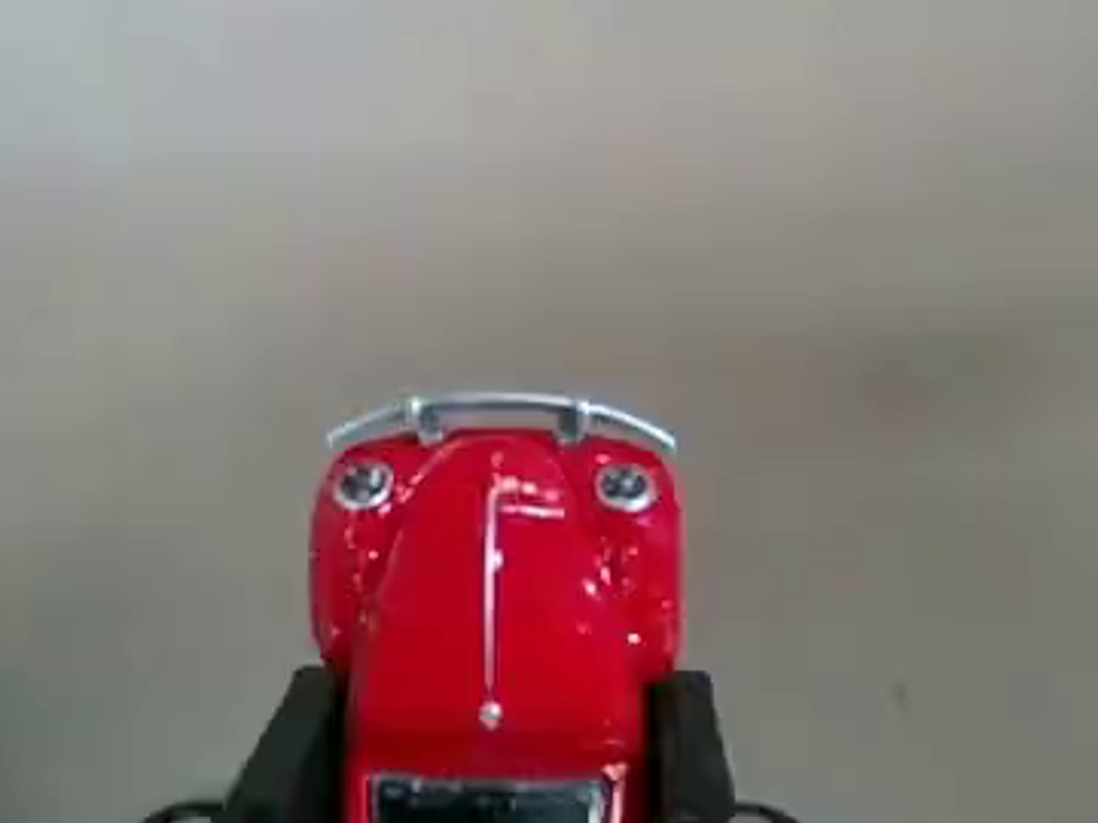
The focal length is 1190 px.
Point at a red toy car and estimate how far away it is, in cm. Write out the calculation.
Location: (492, 589)
Opposite edges: (349, 726), (645, 726)
Size in pixels = 645 − 349 = 296 px
Actual size ≈ 3.3 cm
Depth = focal length × actual size ÷ size in pixels = 1190 × 3.3 ÷ 296 = 13.3 cm
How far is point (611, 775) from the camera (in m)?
0.132
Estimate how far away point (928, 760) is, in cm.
34.8
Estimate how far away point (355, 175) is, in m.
0.302
